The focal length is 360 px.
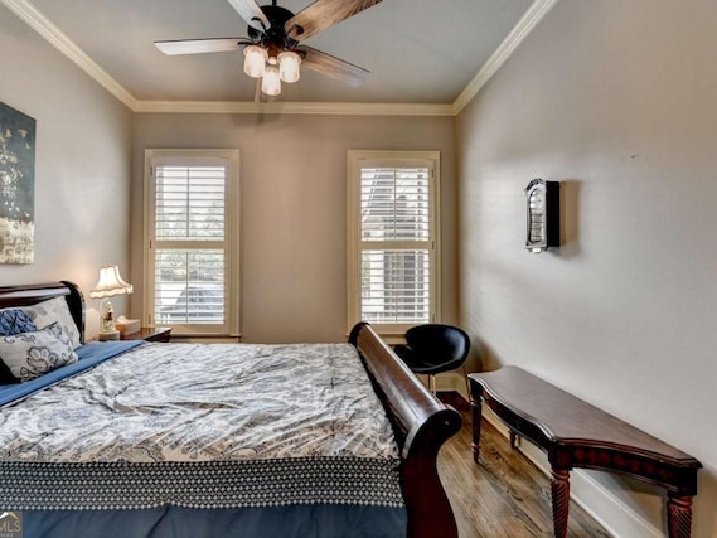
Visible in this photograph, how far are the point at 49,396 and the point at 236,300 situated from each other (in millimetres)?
2174

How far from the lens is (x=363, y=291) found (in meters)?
3.82

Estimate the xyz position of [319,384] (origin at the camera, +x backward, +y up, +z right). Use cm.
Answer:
(-176, -56, -19)

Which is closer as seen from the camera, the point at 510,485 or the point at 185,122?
the point at 510,485

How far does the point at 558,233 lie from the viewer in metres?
2.22

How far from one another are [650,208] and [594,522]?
1.58m

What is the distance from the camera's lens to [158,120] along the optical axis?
3.71 meters

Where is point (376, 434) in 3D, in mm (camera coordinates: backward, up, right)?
(-1252, -565, 57)

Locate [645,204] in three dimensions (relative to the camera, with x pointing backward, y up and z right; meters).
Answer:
(-1.66, 0.28, 1.26)

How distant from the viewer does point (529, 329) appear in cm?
253

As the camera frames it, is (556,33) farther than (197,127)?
No

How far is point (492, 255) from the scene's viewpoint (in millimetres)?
3124

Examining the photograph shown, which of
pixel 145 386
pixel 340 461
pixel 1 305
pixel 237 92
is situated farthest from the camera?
pixel 237 92

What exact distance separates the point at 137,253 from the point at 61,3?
2.13 meters

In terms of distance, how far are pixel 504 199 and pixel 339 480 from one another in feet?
8.02

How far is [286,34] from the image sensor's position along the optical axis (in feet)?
6.49

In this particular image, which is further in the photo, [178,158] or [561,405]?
[178,158]

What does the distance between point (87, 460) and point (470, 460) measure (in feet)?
7.25

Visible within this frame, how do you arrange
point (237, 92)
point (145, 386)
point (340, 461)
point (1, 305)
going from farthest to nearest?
point (237, 92)
point (1, 305)
point (145, 386)
point (340, 461)

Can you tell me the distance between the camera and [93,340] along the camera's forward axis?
296cm

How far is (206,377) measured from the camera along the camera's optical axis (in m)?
1.87

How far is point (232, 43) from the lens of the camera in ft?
6.71

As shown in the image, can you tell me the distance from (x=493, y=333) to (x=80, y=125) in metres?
3.82
